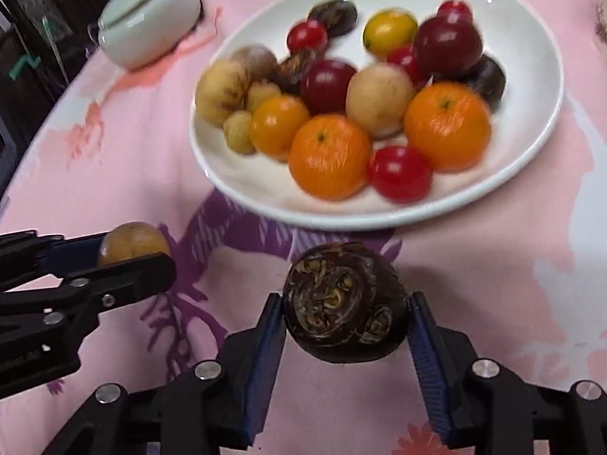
| object width the dark wrinkled fruit at <345, 298> | 4 cm |
| the white bowl at <156, 9> distance from lens | 30 cm |
| the yellow-brown round fruit at <130, 240> z distance from camera | 14 cm |
